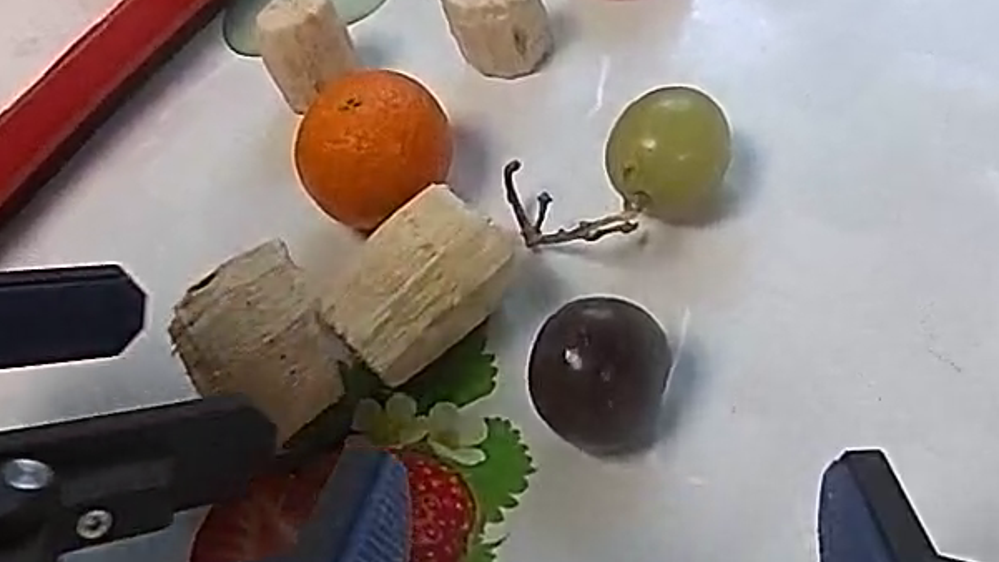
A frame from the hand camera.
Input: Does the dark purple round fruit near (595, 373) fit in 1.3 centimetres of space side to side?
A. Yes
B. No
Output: B
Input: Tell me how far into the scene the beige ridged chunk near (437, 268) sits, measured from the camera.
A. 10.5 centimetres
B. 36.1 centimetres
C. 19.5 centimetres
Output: C
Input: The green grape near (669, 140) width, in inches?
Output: 1.0 inches
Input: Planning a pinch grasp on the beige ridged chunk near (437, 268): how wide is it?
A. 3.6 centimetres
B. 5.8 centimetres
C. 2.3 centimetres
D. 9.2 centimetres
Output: A
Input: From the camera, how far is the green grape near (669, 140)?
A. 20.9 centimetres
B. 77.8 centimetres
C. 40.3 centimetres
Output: A
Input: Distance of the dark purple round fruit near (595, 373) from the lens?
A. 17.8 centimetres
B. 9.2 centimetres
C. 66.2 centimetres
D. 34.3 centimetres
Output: A
